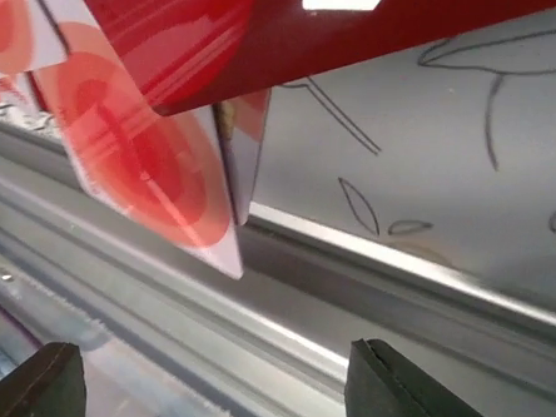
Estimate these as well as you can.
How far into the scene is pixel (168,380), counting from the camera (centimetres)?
20.4
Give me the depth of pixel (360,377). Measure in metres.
0.096
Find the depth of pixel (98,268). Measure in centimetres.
17.5
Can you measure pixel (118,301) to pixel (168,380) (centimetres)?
4.1
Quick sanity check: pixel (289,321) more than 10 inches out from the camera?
No
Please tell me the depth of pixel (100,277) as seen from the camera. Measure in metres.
0.179
